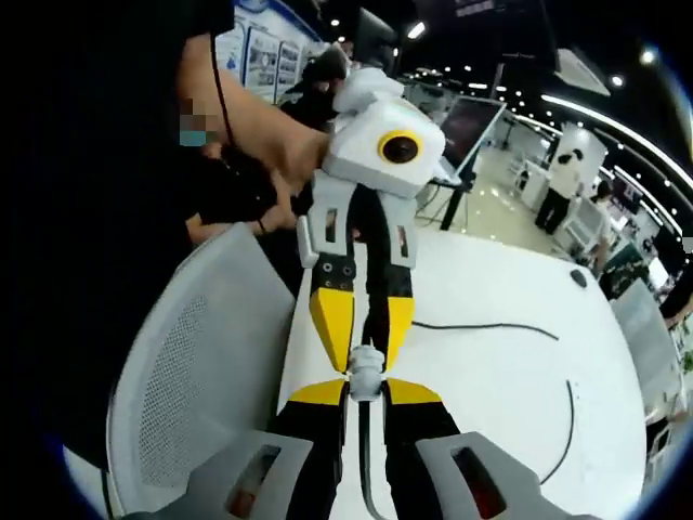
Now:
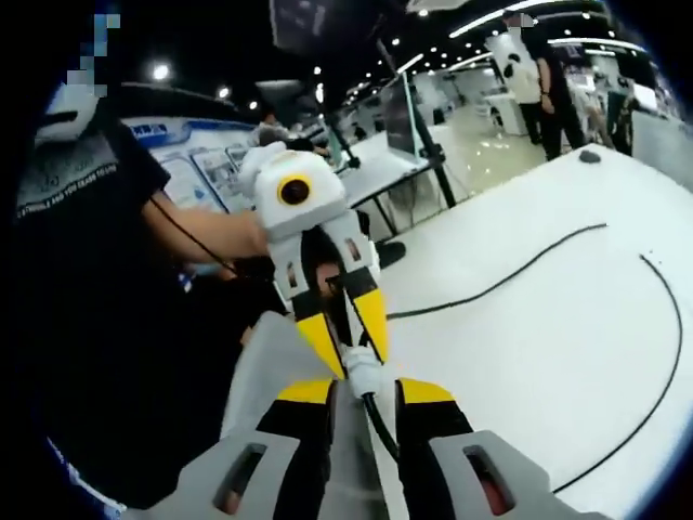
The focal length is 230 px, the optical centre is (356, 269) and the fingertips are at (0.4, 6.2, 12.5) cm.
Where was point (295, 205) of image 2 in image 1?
[386, 160]
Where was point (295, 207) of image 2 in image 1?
[384, 161]
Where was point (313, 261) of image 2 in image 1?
[353, 222]
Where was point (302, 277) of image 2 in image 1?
[343, 237]
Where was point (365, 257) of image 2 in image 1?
[411, 257]
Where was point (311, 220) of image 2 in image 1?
[382, 183]
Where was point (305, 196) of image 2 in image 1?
[404, 161]
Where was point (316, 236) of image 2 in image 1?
[370, 200]
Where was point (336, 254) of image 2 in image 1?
[385, 234]
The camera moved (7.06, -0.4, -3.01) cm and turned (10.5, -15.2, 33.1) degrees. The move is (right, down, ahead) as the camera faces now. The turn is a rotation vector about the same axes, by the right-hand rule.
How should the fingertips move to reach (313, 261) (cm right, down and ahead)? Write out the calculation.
In image 1: (353, 222)
Lens distortion: small
Corrected for the turn = (353, 222) rotated by (-10.5, 15.2, -33.1) degrees = (398, 254)
Disparity in x = 398 − 313 = 85 px
Pixels from centre = 398 − 356 = 42 px
Depth = (focal length × move right − pixels from centre × move ahead) / disparity = (230 × 7.06 − 42 × (-3.01)) / 85 = (1623.8 − (-126.42)) / 85 = 1750.22 / 85 = 20.6 cm
Right of the camera = (x − centre x) × depth / focal length = (313 − 356) × 20.6 / 230 = -3.9 cm
Down from the camera = (y − centre y) × depth / focal length = (261 − 269) × 20.6 / 230 = -0.7 cm
Offset = (right, down, depth) − fingertips = (-3.9, -0.7, 20.6) − (0.4, 6.2, 12.5) = (-4.3, -6.9, 8.1) cm
Between the fingers? no
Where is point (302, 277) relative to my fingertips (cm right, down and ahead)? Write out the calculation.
In image 1: (343, 237)
Lens distortion: small
Corrected for the turn = (343, 237) rotated by (-10.5, 15.2, -33.1) degrees = (398, 272)
Disparity in x = 398 − 302 = 96 px
Pixels from centre = 398 − 356 = 42 px
Depth = (focal length × move right − pixels from centre × move ahead) / disparity = (230 × 7.06 − 42 × (-3.01)) / 96 = (1623.8 − (-126.42)) / 96 = 1750.22 / 96 = 18.2 cm
Right of the camera = (x − centre x) × depth / focal length = (302 − 356) × 18.2 / 230 = -4.3 cm
Down from the camera = (y − centre y) × depth / focal length = (277 − 269) × 18.2 / 230 = 0.6 cm
Offset = (right, down, depth) − fingertips = (-4.3, 0.6, 18.2) − (0.4, 6.2, 12.5) = (-4.7, -5.6, 5.7) cm
Between the fingers? no
